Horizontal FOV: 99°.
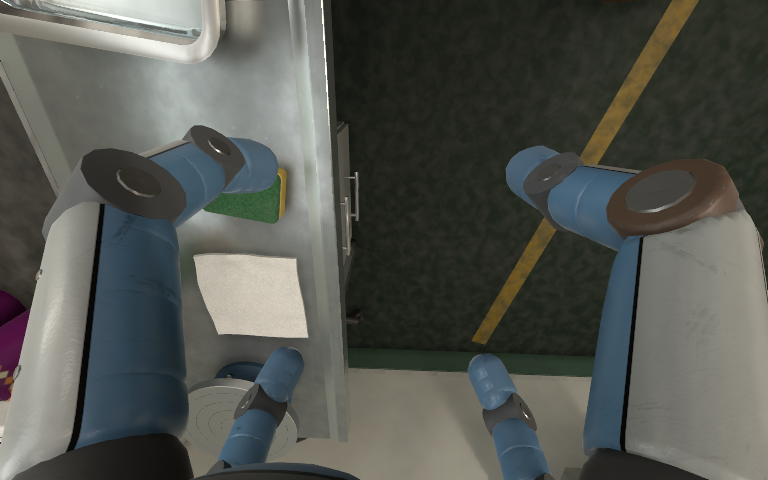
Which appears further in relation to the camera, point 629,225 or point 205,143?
point 205,143

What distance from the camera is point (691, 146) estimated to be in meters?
1.124

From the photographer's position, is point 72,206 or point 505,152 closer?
point 72,206

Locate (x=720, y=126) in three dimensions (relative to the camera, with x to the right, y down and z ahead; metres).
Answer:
(1.123, -0.379, 1.092)

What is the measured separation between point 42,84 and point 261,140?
25.1 cm

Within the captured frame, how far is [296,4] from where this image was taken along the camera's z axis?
330mm

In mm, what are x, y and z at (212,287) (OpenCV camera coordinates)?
(-259, 72, 493)

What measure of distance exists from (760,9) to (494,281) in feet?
3.740

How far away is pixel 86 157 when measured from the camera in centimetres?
6.9

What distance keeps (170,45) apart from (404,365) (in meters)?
1.461

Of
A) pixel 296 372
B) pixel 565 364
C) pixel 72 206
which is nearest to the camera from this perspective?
pixel 72 206

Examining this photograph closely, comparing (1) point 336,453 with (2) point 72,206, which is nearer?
(2) point 72,206

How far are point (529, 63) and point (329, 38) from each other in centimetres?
90.6

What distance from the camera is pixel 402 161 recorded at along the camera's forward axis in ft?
3.875

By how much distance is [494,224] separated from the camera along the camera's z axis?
1281mm

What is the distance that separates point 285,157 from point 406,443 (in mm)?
1184

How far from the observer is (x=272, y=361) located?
18.6cm

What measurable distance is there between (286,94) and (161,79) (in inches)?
5.55

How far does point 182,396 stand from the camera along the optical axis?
56 millimetres

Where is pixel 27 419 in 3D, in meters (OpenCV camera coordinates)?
(-0.048, 0.024, 0.044)

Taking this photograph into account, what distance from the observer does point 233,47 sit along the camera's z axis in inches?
13.85

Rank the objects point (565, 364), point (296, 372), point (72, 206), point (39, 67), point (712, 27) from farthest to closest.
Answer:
1. point (565, 364)
2. point (712, 27)
3. point (39, 67)
4. point (296, 372)
5. point (72, 206)

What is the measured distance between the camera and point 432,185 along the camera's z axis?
3.996 ft
